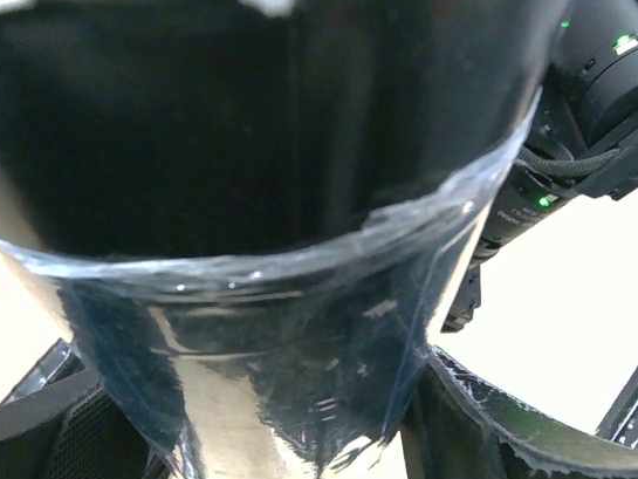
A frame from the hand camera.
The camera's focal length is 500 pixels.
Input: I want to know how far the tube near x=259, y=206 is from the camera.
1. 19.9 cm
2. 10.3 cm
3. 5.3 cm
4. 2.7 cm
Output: 3
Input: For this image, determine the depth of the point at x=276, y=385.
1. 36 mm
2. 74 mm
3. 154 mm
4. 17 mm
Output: 2
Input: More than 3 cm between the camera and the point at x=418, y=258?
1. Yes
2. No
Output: 1
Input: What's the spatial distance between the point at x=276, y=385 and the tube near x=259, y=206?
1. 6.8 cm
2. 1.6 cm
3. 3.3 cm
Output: 3
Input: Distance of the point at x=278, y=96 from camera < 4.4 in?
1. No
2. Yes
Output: 2
